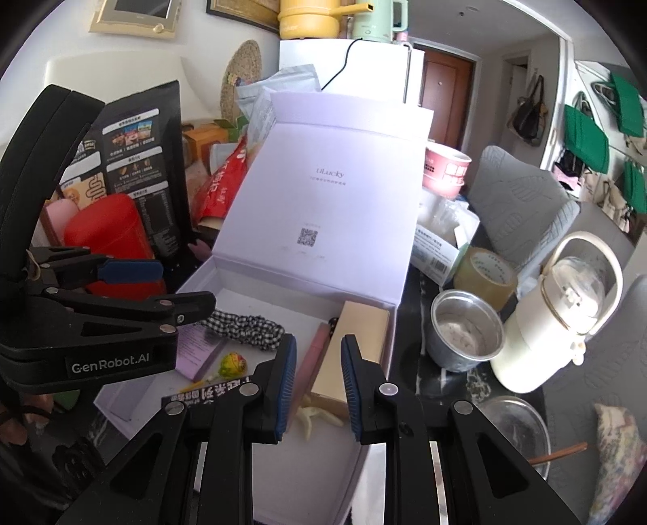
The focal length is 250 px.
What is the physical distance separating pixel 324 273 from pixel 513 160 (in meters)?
0.678

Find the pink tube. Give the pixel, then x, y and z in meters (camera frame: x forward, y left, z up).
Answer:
[313, 355], at (0.231, 0.004, -0.078)

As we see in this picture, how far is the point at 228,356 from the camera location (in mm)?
218

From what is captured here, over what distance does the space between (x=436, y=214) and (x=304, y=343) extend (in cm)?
26.4

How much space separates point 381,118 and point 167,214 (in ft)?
1.043

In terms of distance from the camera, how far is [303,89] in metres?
0.388

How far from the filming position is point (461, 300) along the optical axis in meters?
0.265

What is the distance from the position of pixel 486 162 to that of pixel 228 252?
74.2cm

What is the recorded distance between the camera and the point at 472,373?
24.0 cm

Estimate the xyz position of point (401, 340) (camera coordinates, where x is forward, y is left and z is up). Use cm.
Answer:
(27.9, -9.9, -7.8)

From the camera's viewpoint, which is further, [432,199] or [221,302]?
[432,199]

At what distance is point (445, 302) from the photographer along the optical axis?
26.7 centimetres

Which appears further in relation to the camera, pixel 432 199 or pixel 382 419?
pixel 432 199

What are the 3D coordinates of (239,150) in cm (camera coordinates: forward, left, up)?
(33.9, 12.3, 19.4)

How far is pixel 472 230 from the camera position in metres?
0.306

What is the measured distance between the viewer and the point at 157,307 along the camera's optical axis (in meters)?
0.101

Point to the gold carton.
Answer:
[360,343]

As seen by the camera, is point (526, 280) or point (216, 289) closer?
point (216, 289)

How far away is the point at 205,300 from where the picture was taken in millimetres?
145
